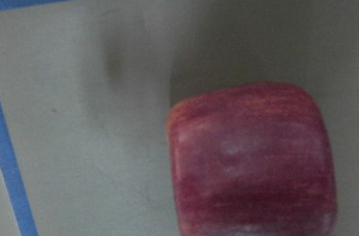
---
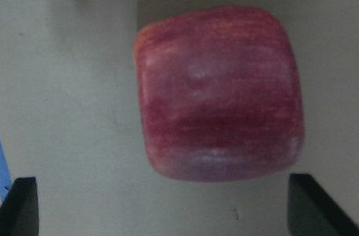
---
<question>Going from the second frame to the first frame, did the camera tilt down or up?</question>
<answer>up</answer>
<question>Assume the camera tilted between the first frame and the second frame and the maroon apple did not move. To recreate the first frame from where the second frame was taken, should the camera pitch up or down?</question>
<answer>up</answer>
